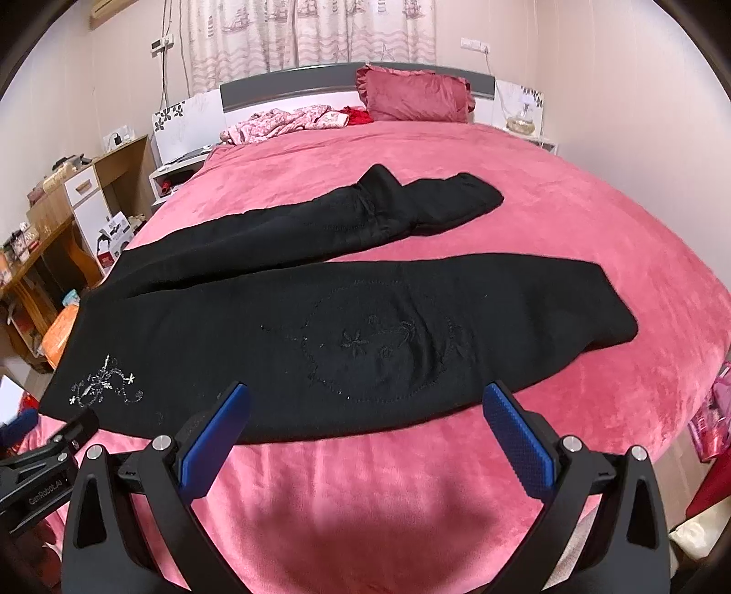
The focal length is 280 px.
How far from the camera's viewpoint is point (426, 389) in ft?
0.68

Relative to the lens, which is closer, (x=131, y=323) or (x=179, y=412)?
(x=179, y=412)

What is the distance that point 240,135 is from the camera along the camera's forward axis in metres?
1.14

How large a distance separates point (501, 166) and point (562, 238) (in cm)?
40.4

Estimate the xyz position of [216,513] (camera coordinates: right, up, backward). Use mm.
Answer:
(-107, -150, -139)

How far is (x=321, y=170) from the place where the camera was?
2.040ft

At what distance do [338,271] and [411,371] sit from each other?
0.13 metres

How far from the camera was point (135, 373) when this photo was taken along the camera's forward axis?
0.21m

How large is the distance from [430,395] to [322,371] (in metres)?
0.09

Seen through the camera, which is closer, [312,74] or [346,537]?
[346,537]

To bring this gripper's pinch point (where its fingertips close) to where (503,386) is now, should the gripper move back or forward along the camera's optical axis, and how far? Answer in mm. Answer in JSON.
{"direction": "back", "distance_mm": 29}

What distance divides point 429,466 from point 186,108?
204.0cm

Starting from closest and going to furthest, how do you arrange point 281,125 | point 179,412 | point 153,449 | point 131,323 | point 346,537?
point 153,449
point 346,537
point 179,412
point 131,323
point 281,125

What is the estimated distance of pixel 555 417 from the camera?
0.18 meters

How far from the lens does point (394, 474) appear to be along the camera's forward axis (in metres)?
0.17

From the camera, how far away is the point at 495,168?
0.64m

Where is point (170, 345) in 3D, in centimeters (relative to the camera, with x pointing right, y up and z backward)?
(-20.2, -4.2, -24.0)

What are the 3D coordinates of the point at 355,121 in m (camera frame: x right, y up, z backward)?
(-0.049, 0.958, -1.234)

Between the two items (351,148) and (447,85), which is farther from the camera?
(447,85)

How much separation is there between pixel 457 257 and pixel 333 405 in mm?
213

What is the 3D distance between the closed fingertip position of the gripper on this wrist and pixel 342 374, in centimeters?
9.5

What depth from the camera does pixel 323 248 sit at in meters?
0.33

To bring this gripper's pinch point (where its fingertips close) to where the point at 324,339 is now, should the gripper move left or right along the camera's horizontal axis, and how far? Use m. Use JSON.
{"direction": "left", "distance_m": 0.037}

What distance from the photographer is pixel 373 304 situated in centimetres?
26.7

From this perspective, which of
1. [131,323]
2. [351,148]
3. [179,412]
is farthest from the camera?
[351,148]

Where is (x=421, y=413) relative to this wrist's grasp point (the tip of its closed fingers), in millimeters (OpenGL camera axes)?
(41, -43, -65)

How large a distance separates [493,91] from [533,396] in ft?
6.80
